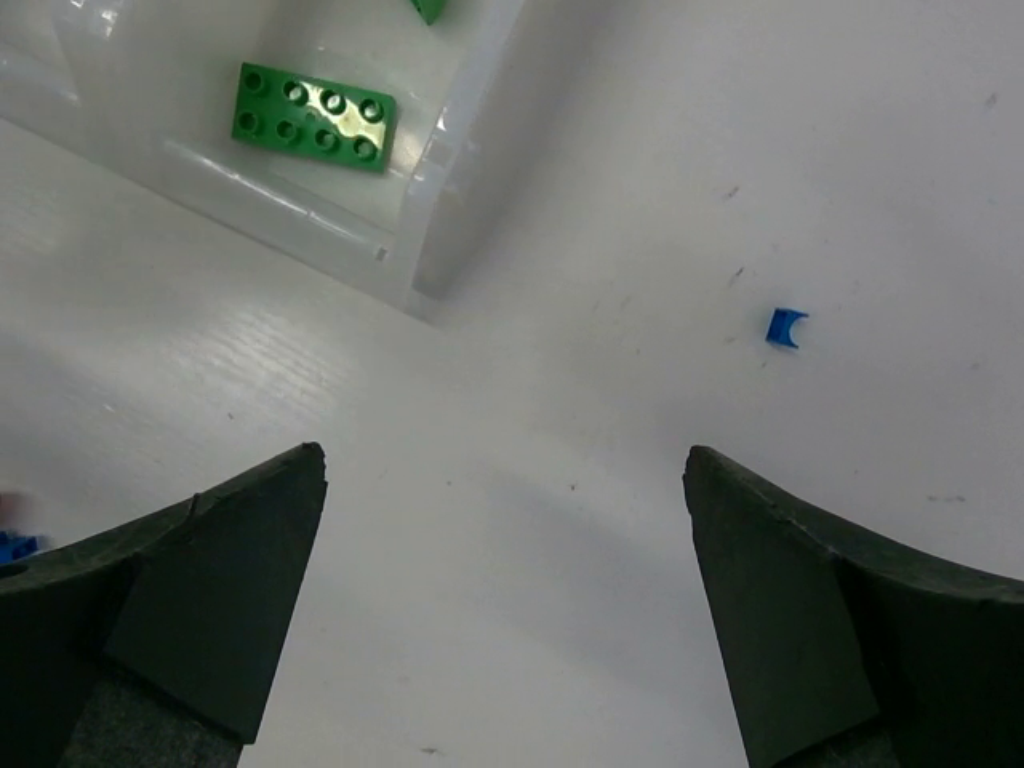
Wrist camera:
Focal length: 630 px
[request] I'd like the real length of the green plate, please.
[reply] 7 centimeters
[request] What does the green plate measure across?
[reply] 3 centimeters
